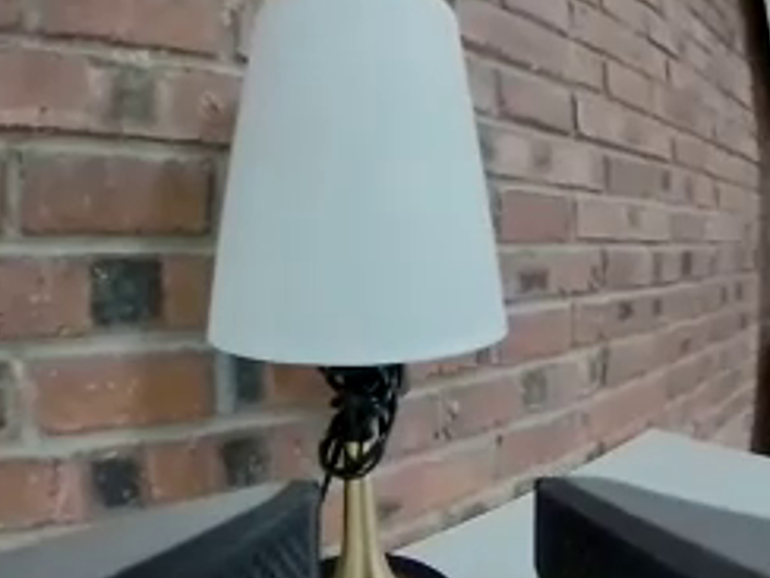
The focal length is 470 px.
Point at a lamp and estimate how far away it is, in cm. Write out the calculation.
Position in the image: (351, 213)
Edges: (209, 328), (463, 353)
Size in pixels = √((463 - 209)² + (353 - 328)²) = 255 px
Physical size ≈ 11.4 cm
Distance = focal length × physical size / size in pixels = 470 × 11.4 / 255 = 21.0 cm
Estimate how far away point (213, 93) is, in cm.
28.7
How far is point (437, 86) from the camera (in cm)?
21.5
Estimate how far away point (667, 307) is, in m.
0.653
